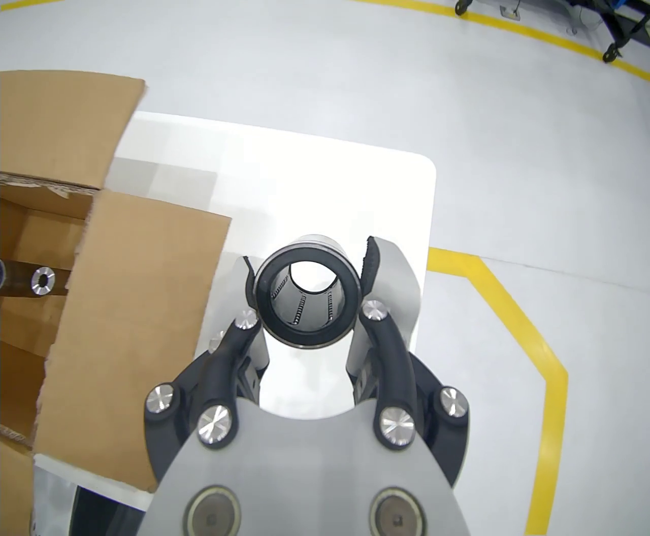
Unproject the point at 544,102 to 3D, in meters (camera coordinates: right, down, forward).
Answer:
(1.241, -0.841, 1.153)

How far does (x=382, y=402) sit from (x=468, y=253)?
108.6cm

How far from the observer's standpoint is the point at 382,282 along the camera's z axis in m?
0.09

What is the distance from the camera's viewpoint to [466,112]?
3.669 ft

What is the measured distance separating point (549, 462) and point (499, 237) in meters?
0.88

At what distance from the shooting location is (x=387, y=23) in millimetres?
1213

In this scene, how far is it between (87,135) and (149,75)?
1.42 metres

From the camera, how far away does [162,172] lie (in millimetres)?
393

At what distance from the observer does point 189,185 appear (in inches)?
15.21

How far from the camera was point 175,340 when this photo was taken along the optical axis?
7.46 inches

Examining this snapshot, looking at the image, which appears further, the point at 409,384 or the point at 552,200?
the point at 552,200

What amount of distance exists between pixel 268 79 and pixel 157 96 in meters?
0.56

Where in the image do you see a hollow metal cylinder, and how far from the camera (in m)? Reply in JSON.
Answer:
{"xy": [304, 315], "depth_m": 0.118}

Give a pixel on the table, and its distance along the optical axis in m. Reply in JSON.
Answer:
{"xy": [325, 172], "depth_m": 0.380}

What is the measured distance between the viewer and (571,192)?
102.5 cm

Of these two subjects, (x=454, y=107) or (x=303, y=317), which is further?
(x=454, y=107)

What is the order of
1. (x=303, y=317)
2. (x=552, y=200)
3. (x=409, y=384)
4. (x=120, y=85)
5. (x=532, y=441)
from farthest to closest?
(x=552, y=200) > (x=532, y=441) > (x=120, y=85) > (x=303, y=317) > (x=409, y=384)

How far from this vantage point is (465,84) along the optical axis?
1.15m

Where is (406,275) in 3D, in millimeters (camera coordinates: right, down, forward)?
(37, 7, 96)
